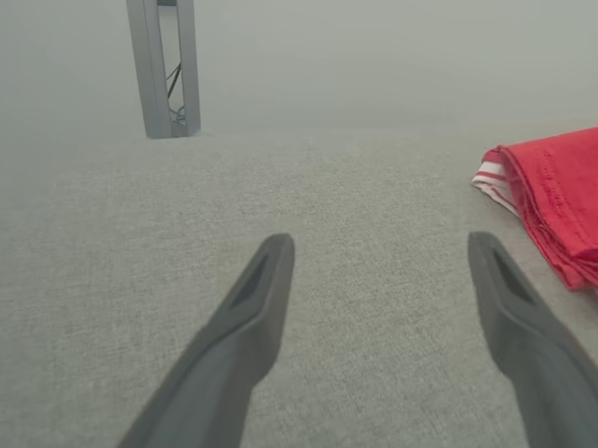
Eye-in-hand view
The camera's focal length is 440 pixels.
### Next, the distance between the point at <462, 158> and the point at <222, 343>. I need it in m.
0.311 m.

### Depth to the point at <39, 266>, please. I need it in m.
0.218 m.

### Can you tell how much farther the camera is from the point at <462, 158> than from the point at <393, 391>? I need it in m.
0.176 m.

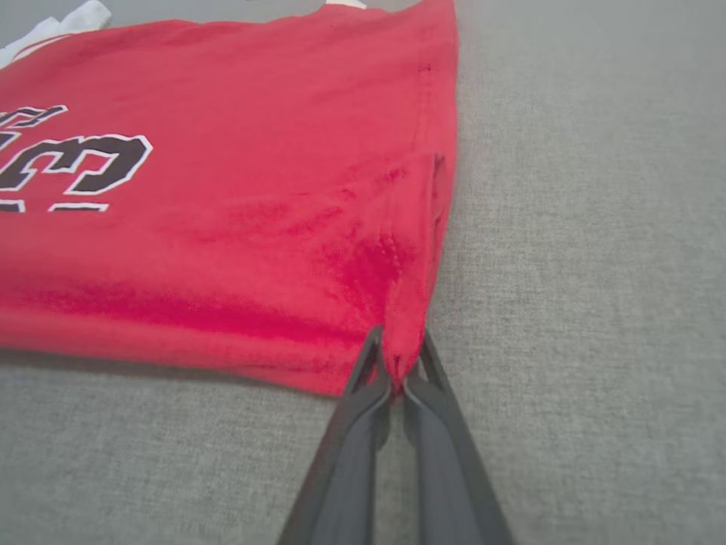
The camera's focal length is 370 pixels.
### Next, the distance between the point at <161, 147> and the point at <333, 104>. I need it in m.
0.083 m.

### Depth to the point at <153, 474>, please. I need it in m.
0.108 m.

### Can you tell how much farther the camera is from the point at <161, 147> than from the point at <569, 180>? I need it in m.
0.043 m.

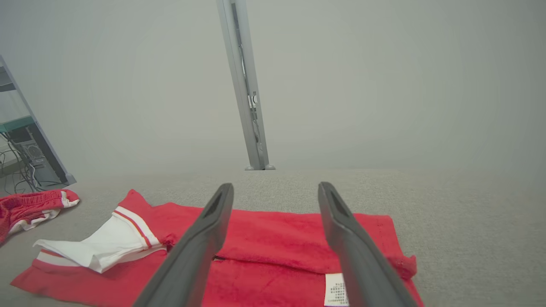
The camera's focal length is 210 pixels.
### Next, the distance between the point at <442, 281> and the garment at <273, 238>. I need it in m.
0.169 m.

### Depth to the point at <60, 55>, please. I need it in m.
0.727 m.

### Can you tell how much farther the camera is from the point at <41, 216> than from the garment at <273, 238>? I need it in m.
0.127 m.

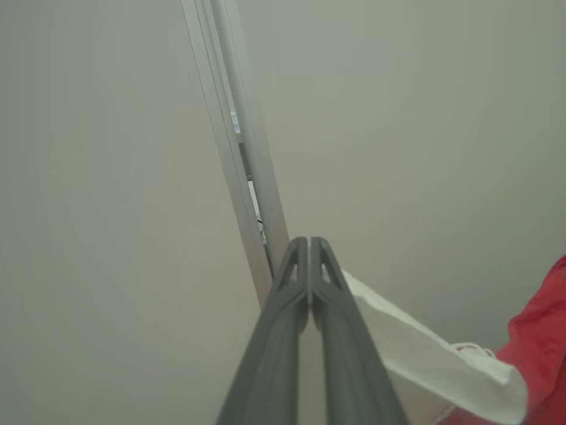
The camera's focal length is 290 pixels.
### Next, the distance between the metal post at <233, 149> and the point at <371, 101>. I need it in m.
0.267 m.

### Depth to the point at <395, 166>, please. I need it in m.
0.541 m.

